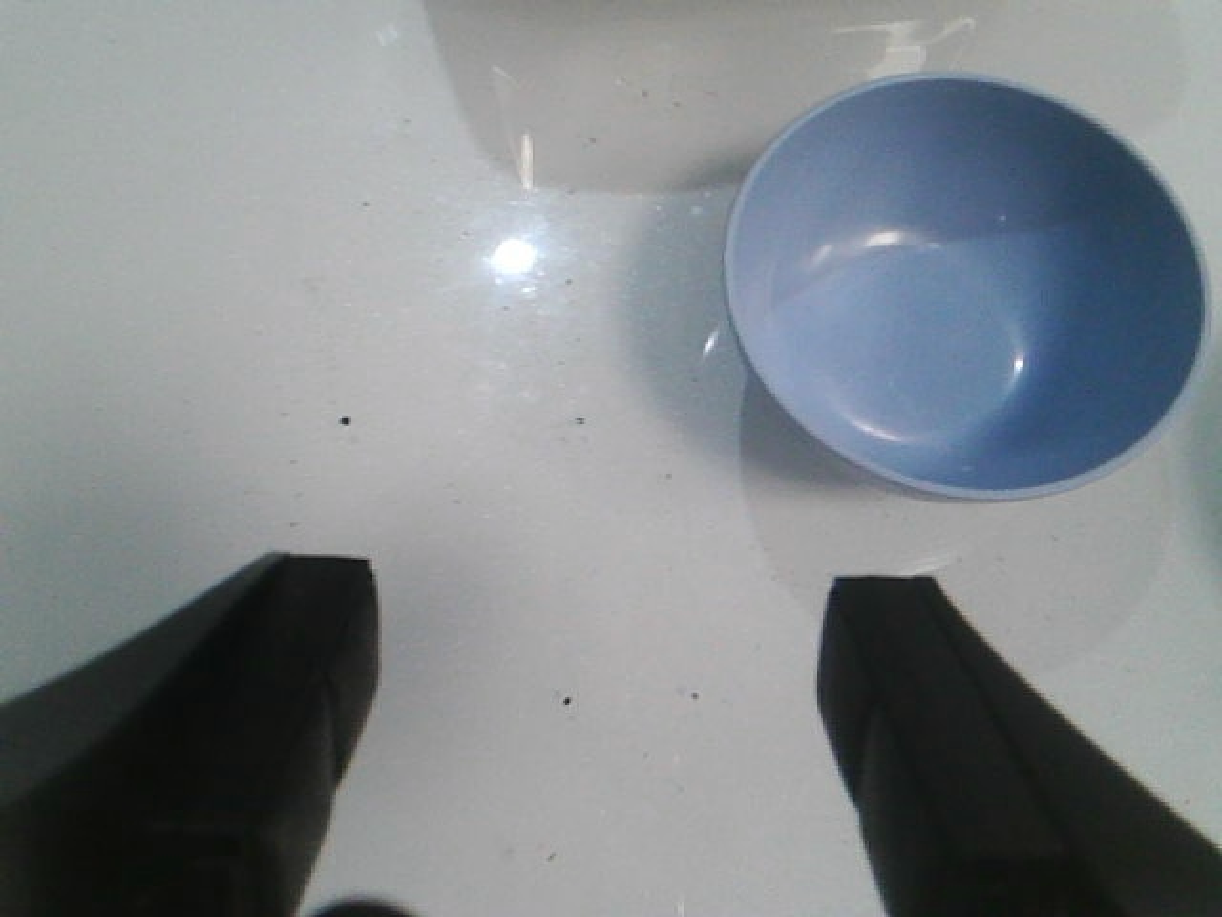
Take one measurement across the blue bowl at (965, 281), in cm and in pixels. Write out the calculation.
Physical size ≈ 13.2 cm
Edge pixels: (747, 178), (1181, 395)
Size in the image = √((1181 - 747)² + (395 - 178)²) = 485 px
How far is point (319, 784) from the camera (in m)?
0.09
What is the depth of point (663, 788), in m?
0.27
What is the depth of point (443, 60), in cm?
36.2
